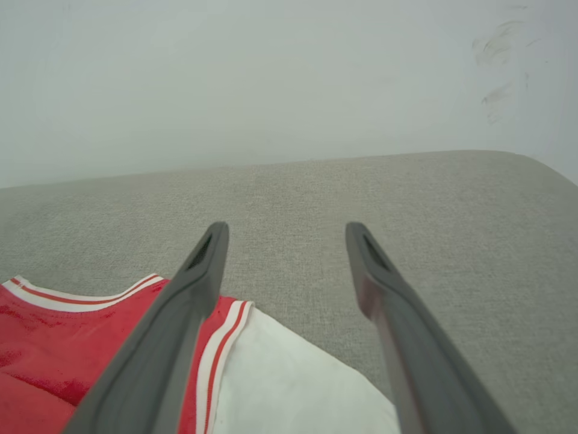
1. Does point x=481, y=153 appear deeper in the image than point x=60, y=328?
yes
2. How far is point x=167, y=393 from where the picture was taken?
59 mm
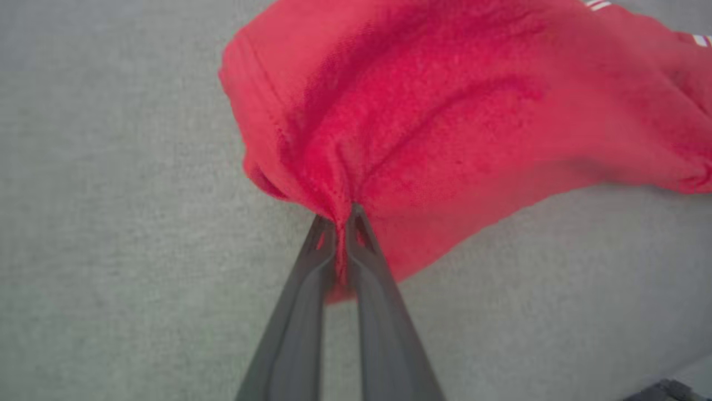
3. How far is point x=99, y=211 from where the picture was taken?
139 mm
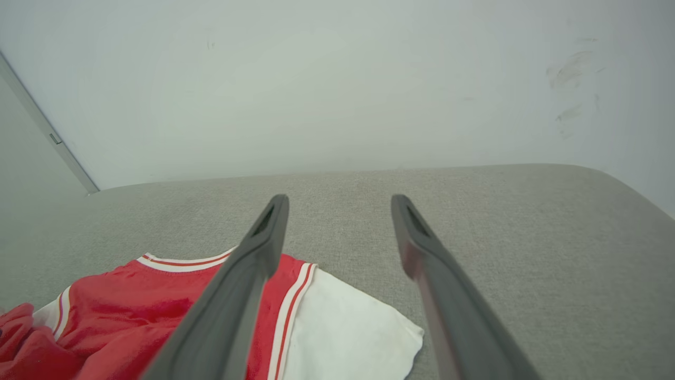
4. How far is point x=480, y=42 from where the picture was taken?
485 mm
